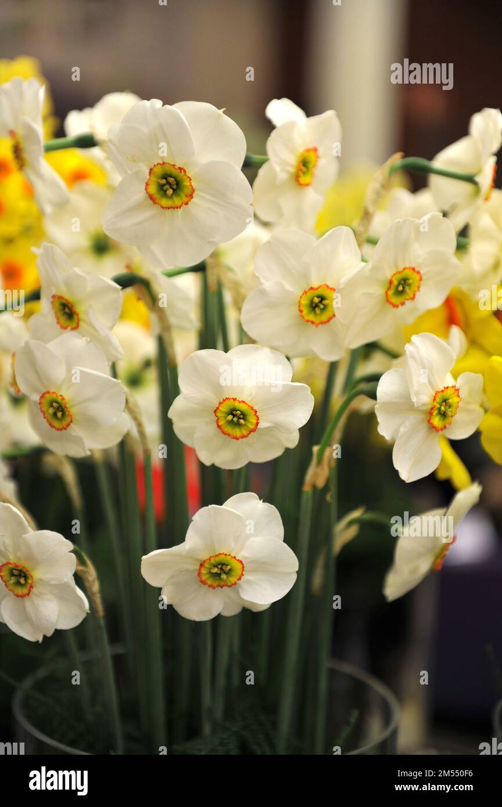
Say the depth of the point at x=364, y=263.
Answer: 0.535 m
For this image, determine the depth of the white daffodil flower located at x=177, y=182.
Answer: 0.524 m
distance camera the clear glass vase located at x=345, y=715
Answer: 0.625 m
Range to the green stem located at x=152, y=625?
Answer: 0.580 m
